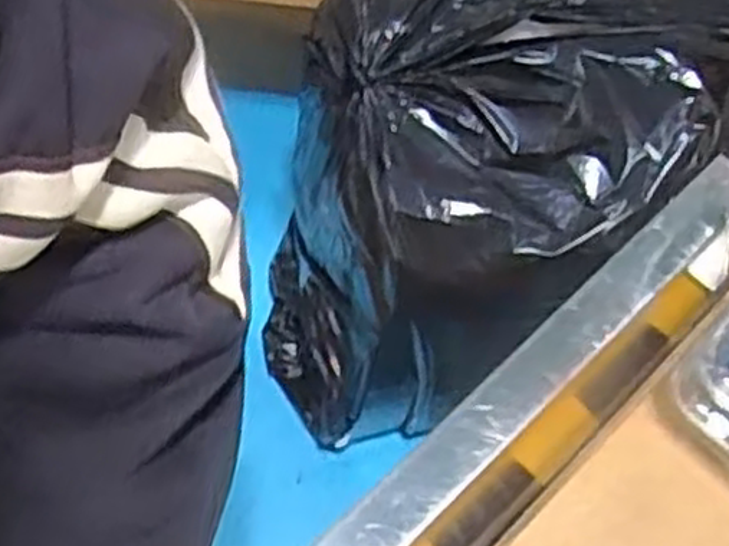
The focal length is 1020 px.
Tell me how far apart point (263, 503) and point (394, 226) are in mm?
564

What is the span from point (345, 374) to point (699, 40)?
0.529 metres

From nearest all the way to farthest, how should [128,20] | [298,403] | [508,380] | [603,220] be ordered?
[128,20] → [508,380] → [603,220] → [298,403]

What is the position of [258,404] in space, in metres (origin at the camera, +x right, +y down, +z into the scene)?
(-0.146, 0.180, 1.403)

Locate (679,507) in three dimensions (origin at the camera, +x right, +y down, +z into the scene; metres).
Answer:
(0.136, 0.101, 0.452)

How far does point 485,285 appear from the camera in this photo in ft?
3.146

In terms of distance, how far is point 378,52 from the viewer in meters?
1.007

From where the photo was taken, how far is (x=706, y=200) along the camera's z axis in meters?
0.593

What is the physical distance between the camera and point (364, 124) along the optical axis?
985 mm

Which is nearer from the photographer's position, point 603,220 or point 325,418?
point 603,220

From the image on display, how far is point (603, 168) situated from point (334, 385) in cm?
45.0

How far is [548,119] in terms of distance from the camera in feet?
3.100

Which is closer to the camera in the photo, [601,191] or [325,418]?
[601,191]

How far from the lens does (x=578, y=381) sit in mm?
567

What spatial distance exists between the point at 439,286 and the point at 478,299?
0.039 metres

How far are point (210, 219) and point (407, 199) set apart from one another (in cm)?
62.3

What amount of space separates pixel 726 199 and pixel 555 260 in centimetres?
34.5

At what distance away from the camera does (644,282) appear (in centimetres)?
56.1

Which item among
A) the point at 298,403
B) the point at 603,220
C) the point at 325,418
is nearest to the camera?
the point at 603,220

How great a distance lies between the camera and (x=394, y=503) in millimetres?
501

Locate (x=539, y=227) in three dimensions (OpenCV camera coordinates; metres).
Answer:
(0.160, -0.042, 0.940)

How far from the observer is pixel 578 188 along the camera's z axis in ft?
3.107
